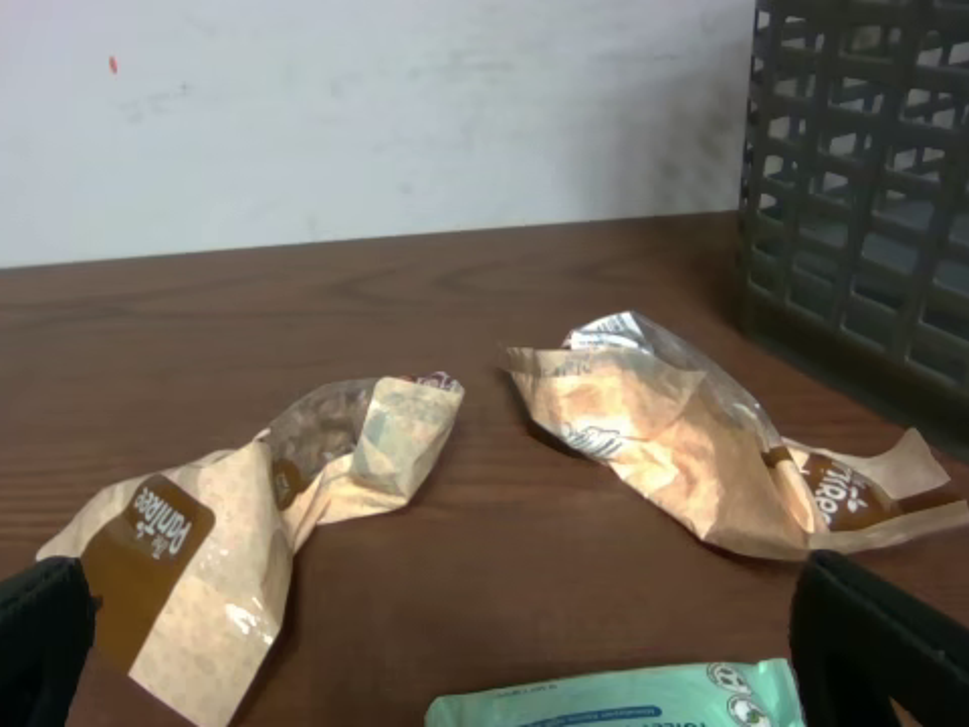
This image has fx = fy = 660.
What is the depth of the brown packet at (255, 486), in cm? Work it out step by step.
True span ≈ 14.9 cm
Endpoints: (111, 663), (341, 381)
Span in the image = √((341 − 111)² + (663 − 381)²) = 364 px
Depth = focal length × true span ÷ span in the image = 660 × 14.9 ÷ 364 = 27.0 cm
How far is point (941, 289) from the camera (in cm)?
30.6
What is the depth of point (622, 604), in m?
0.276
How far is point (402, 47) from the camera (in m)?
0.535
